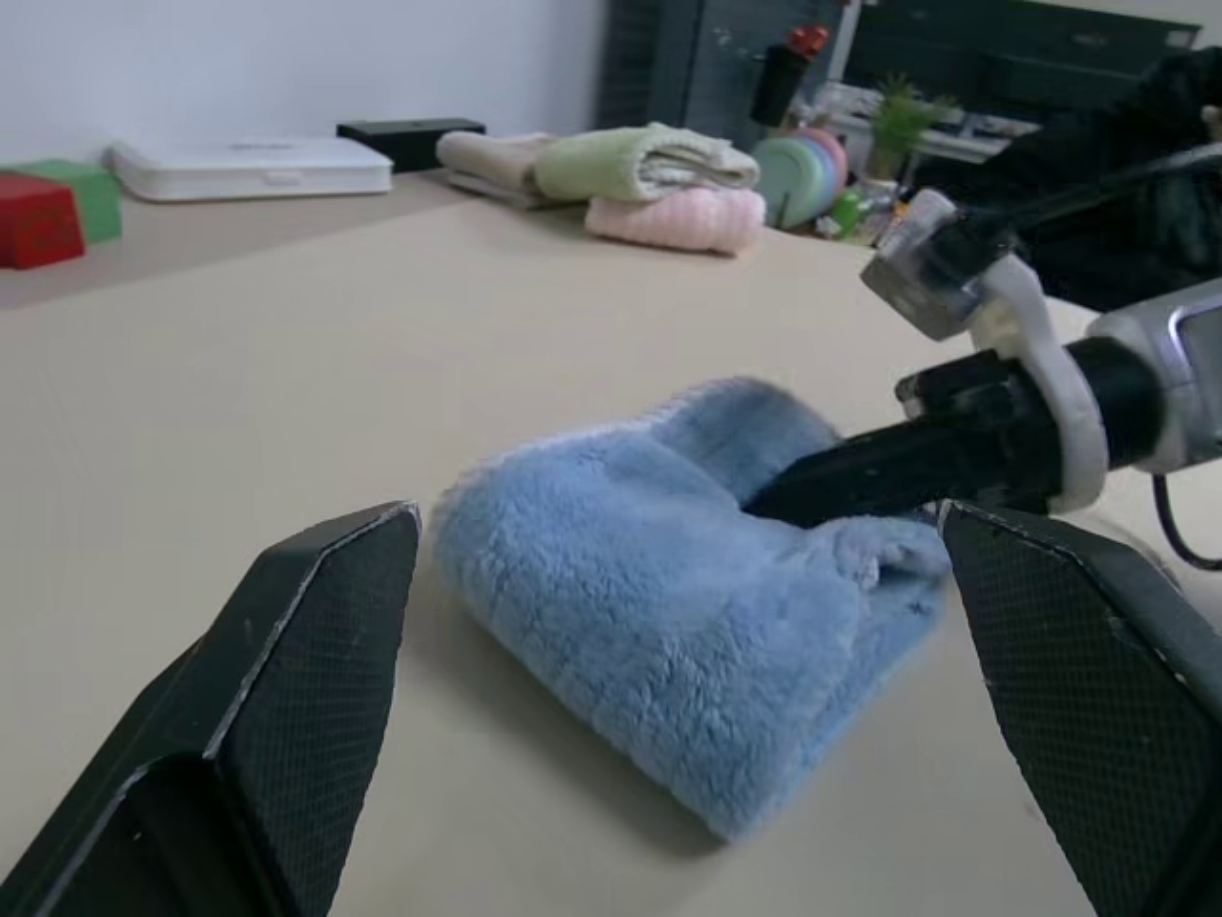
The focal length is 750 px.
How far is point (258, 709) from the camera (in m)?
0.06
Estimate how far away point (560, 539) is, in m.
0.20
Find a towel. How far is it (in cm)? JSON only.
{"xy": [625, 163], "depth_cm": 57.5}
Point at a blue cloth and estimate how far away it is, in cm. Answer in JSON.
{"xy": [718, 639], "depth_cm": 17.5}
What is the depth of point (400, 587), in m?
0.10
